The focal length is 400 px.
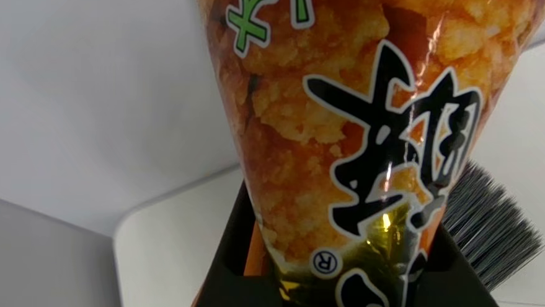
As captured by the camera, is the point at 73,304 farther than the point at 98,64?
Yes

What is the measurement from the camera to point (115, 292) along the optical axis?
0.370 meters

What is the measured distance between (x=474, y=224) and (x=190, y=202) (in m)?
0.239

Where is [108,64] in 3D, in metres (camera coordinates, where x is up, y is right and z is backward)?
(0.050, -0.093, -0.234)

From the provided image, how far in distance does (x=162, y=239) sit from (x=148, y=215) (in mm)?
29

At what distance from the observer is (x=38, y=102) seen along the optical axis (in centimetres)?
24.1

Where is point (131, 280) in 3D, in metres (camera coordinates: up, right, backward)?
(-0.112, -0.124, -0.356)

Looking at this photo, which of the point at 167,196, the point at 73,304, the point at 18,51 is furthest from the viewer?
the point at 167,196

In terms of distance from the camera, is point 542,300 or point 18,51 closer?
point 18,51

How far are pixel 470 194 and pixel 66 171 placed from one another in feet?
0.945

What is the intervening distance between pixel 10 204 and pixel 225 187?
164mm

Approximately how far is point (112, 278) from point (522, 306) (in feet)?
1.125

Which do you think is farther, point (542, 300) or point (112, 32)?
point (542, 300)

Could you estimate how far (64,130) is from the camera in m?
0.266

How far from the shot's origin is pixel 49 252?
31.4 cm

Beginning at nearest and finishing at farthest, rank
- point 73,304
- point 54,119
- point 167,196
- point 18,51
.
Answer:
point 18,51 → point 54,119 → point 73,304 → point 167,196

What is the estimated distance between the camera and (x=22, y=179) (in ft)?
0.956

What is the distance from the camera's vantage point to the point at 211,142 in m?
0.332

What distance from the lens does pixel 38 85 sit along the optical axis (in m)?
0.232

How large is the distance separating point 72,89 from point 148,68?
1.76 inches

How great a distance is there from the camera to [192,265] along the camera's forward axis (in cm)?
34.7

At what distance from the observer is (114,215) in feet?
1.242

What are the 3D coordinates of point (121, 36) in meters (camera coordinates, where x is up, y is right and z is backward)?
(0.063, -0.081, -0.222)
